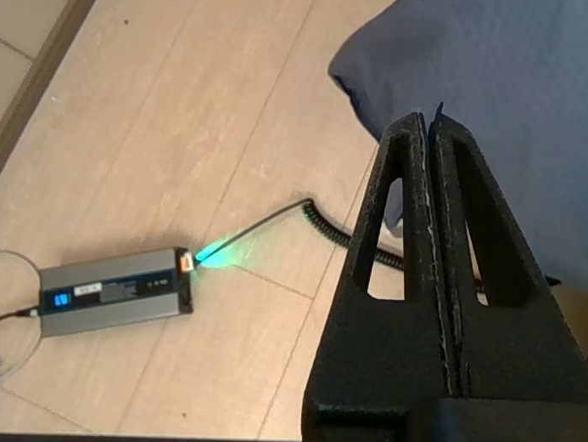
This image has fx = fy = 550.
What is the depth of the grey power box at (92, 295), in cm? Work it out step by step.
Physical span ≈ 29.0 cm
Endpoints: (39, 304), (189, 279)
Apparent span = √((189 - 39)² + (304 - 279)²) = 152 px
Depth = focal length · physical span / apparent span = 550 · 29.0 / 152 = 104.9 cm
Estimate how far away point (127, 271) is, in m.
1.043
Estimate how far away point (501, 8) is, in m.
0.348
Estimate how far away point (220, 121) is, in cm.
119.3
